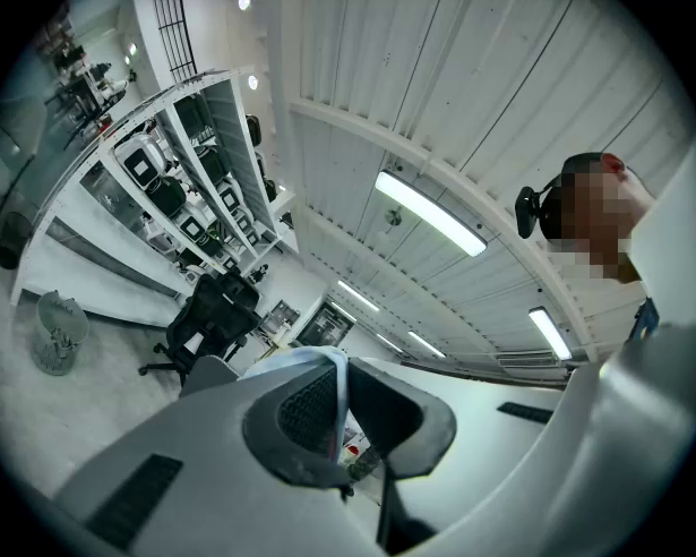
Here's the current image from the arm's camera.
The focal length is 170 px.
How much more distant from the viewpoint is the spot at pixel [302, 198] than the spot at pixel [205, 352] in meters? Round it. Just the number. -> 2.0
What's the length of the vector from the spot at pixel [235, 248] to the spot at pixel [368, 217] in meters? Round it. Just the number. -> 2.0
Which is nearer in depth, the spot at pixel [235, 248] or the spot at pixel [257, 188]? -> spot at pixel [257, 188]
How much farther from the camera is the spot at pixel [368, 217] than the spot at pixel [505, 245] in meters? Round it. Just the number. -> 1.1
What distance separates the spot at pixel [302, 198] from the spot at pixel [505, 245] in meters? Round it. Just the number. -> 3.3
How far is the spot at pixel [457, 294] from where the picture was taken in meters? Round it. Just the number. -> 2.6
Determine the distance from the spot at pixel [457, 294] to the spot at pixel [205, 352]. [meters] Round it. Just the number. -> 3.4
